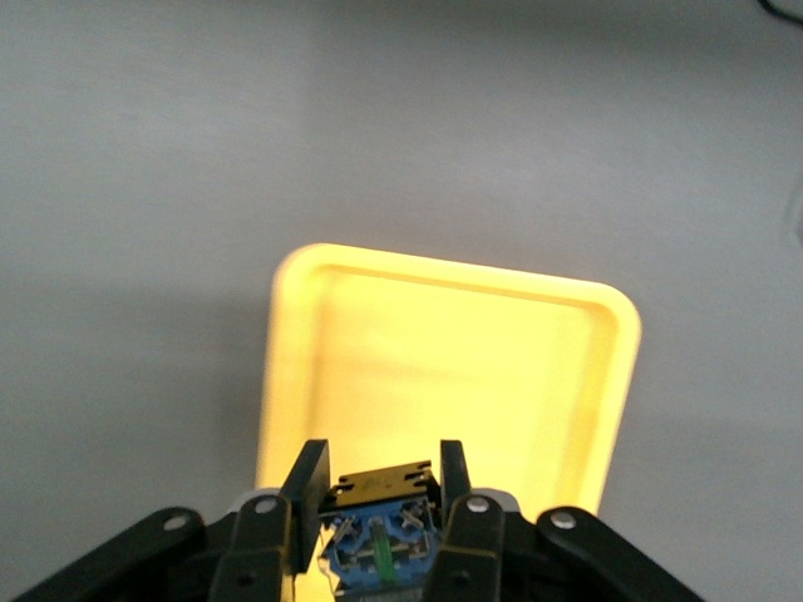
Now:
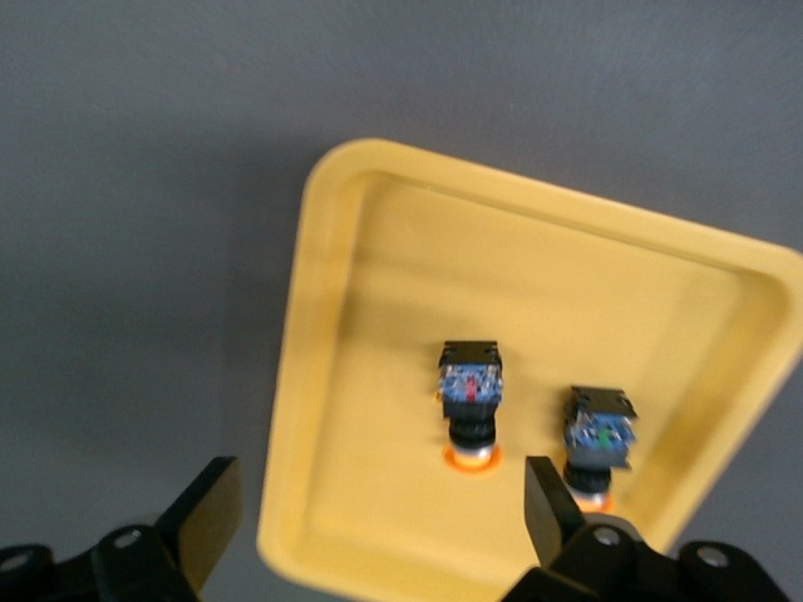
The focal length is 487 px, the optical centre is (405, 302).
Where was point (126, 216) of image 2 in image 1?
[140, 319]
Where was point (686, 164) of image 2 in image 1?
[533, 239]
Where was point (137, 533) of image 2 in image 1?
on the gripper
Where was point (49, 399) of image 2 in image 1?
[62, 488]
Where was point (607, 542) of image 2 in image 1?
on the gripper
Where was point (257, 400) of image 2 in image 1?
[247, 460]
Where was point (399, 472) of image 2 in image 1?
hidden
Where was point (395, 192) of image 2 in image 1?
[342, 279]
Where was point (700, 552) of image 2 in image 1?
on the gripper
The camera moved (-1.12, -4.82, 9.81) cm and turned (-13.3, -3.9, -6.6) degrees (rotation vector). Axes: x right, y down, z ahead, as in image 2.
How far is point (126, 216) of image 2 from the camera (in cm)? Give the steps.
In image 1: (140, 319)
Lens distortion: small
With the camera's turn undone = (140, 319) rotated by (13.3, 3.9, 6.6) degrees = (182, 177)
Disparity in x = 182 - 126 = 56 px
Pixels from centre = 182 - 405 = -223 px
Depth = (focal length * move right - pixels from centre * move ahead) / disparity = (487 * (-1.12) - (-223) * 9.81) / 56 = (-545.44 - (-2187.63)) / 56 = 1642.19 / 56 = 29.3 cm
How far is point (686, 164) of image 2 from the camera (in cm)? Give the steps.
In image 1: (533, 239)
Lens distortion: small
With the camera's turn undone = (533, 239) rotated by (13.3, 3.9, 6.6) degrees = (591, 135)
Disparity in x = 591 - 686 = -95 px
Pixels from centre = 591 - 405 = 186 px
Depth = (focal length * move right - pixels from centre * move ahead) / disparity = (487 * (-1.12) - 186 * 9.81) / (-95) = (-545.44 - 1824.66) / (-95) = -2370.1 / (-95) = 24.9 cm
